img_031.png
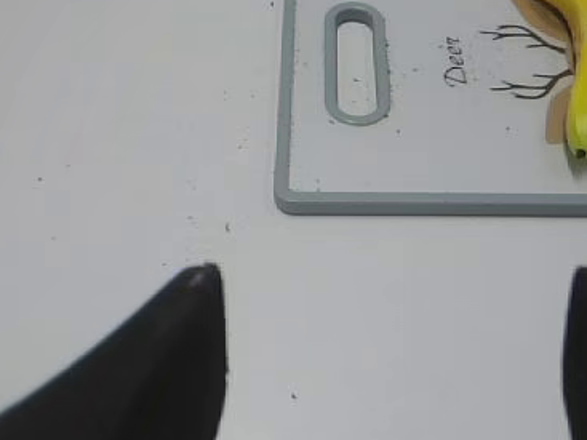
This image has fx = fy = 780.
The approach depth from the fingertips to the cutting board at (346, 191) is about 11 inches.
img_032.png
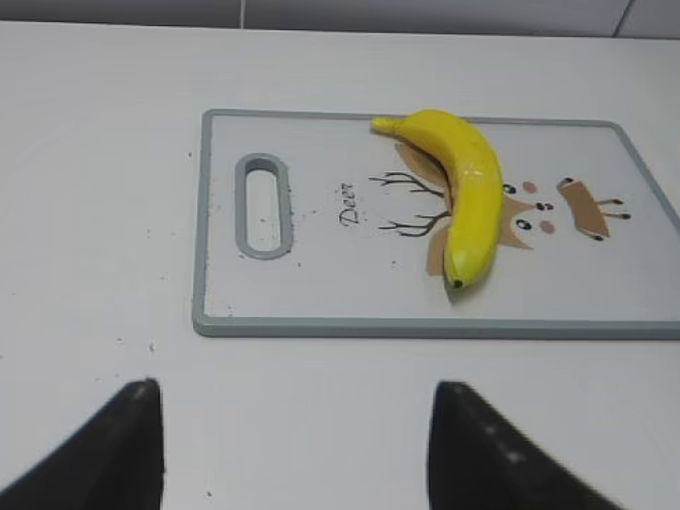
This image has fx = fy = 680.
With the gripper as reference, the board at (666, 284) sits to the right.
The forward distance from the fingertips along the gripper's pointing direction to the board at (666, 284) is 13 inches.
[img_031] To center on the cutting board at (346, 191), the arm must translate left.
